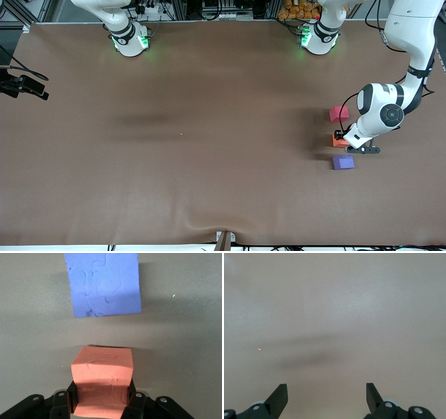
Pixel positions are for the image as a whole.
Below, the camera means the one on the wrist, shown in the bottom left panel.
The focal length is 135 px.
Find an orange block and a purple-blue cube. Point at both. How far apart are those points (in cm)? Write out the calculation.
Orange block: pixel (102, 364), depth ≈ 12.6 cm
Purple-blue cube: pixel (103, 284), depth ≈ 11.5 cm
Offset in the image plane ≈ 7.1 cm
Depth offset = 12.6 - 11.5 = 1.1 cm
Straight-line distance = √(offset in the image plane² + depth offset²) = √(7.1² + 1.1²) = 7.2 cm
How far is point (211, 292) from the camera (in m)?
0.164
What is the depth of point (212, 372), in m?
0.187
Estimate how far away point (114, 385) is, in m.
0.129
